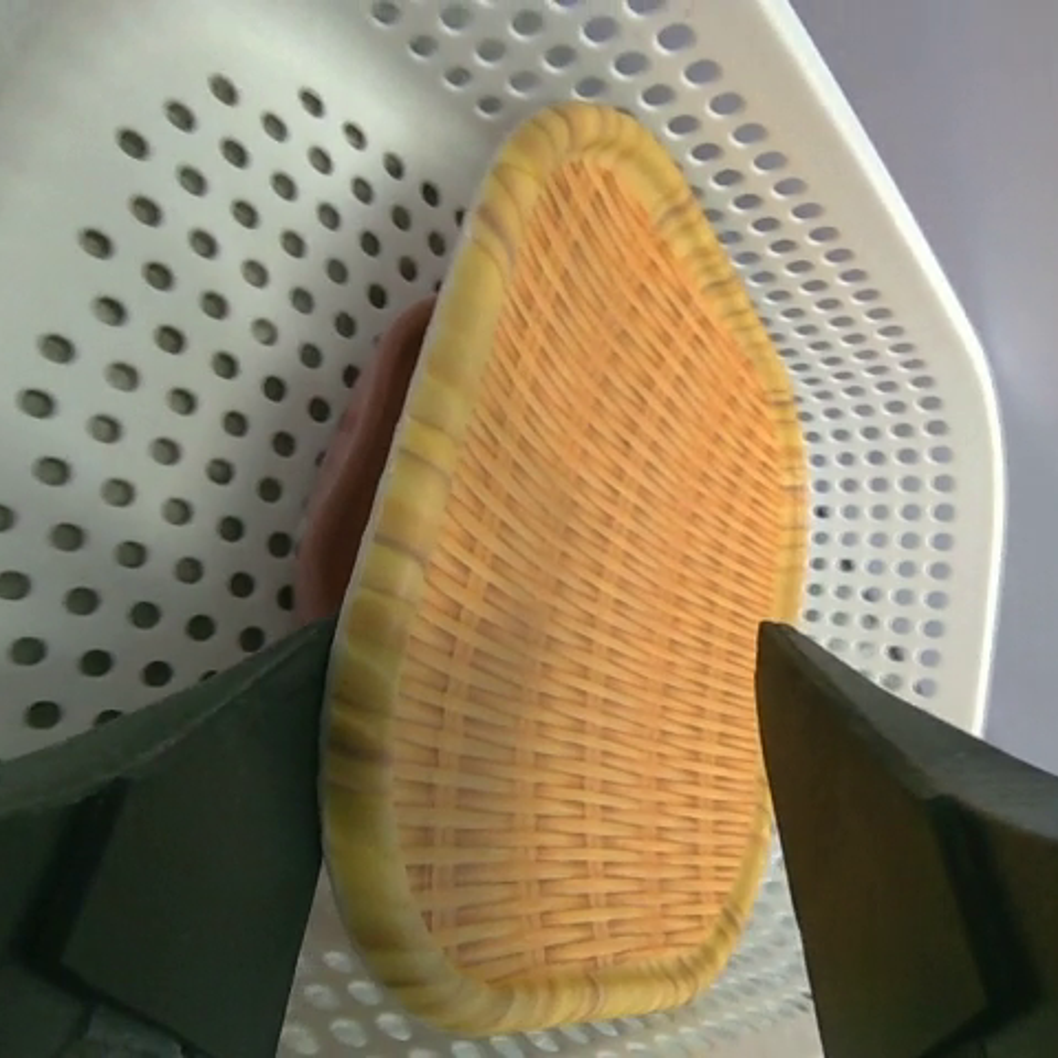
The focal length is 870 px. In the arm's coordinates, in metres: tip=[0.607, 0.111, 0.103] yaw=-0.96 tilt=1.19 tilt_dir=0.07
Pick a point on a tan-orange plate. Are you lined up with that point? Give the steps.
Tan-orange plate: at (543, 787)
Where the gripper would land if lowered vertically: (445, 628)
Offset right in the image ~ 0.038 m
Offset up in the image ~ -0.039 m
Image right, in the arm's axes = (cos(yaw), sin(yaw)) = (cos(-0.96), sin(-0.96)) = (0.574, -0.819)
Image up, in the arm's axes = (-sin(yaw), cos(yaw)) = (0.819, 0.574)
Move = offset right * image right + offset up * image up = 0.038 * (0.574, -0.819) + (-0.039) * (0.819, 0.574) = (-0.010, -0.054) m
Target = tip + move = (0.607, 0.111) + (-0.010, -0.054) = (0.597, 0.057) m
Length of the move = sqrt((-0.010)**2 + (-0.054)**2) = 0.055 m
Lined up (within 0.02 m)? 0.055 >= 0.02, so no
